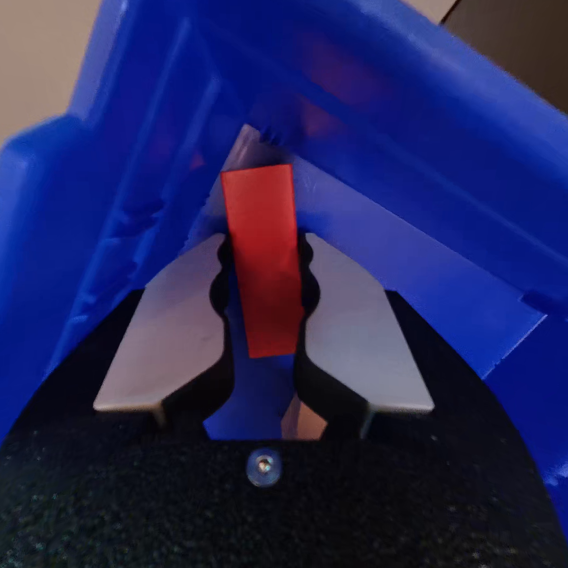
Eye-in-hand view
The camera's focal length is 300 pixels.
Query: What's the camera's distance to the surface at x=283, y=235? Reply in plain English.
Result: Estimated at 12.8 cm.
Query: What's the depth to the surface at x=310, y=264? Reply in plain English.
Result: The camera is 10.5 cm from the surface at x=310, y=264.
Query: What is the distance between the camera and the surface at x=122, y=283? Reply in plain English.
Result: 9.1 cm from the camera.
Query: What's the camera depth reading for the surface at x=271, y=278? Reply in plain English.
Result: Roughly 13.6 cm from the viewpoint.
